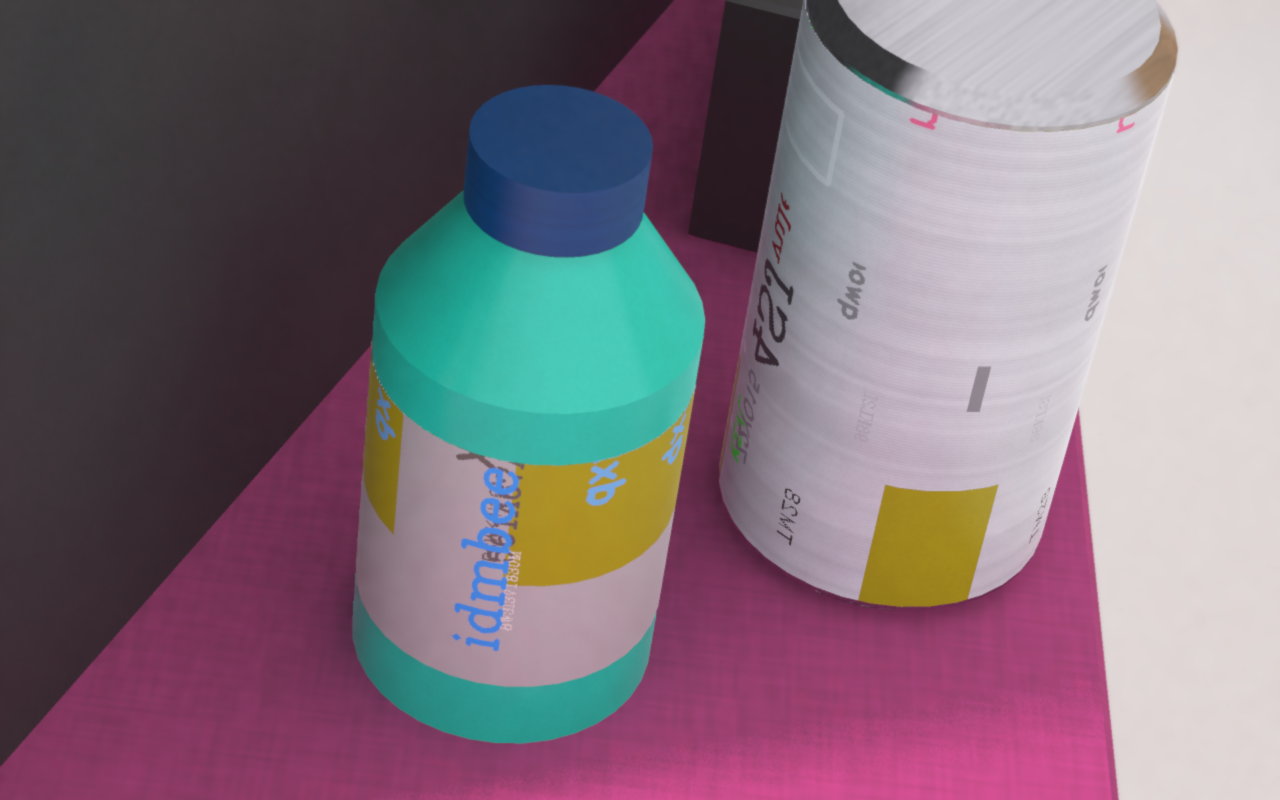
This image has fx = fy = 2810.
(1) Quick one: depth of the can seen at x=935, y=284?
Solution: 49.1 centimeters.
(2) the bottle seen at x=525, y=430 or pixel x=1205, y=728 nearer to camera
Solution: The bottle seen at x=525, y=430.
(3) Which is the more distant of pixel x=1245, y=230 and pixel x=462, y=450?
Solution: Pixel x=1245, y=230.
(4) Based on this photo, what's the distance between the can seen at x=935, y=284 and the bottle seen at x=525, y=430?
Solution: 8.1 centimeters.
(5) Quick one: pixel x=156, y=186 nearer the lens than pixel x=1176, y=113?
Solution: Yep.
